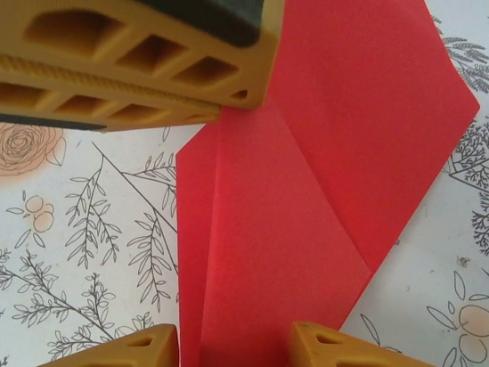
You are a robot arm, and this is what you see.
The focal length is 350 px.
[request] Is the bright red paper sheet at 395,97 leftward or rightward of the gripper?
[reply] Right.
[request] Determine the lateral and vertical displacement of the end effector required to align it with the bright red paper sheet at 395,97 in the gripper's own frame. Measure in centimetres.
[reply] 6.4 cm right, then 5.2 cm up.
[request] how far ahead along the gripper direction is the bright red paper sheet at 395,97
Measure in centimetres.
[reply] 7.3 cm.
